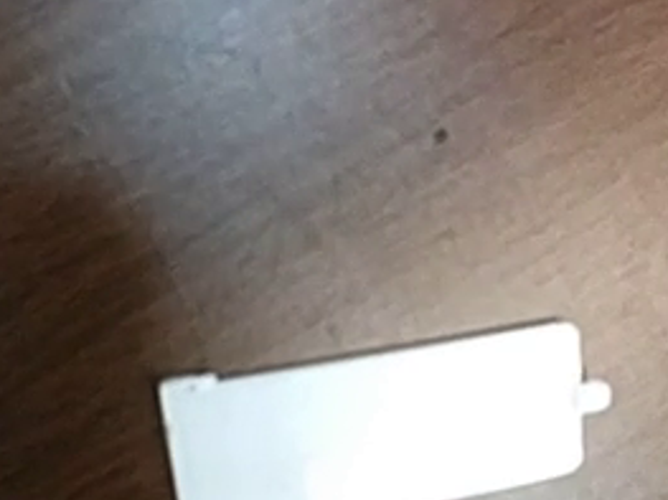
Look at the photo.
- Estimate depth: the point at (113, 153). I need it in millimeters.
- 108mm.
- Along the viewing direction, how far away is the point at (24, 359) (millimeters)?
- 108mm.
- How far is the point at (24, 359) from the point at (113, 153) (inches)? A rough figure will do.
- 1in.
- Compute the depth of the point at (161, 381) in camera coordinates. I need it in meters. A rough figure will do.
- 0.11m.
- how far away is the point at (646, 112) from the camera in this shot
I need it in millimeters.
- 126mm.
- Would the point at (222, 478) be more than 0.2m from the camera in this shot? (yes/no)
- No.
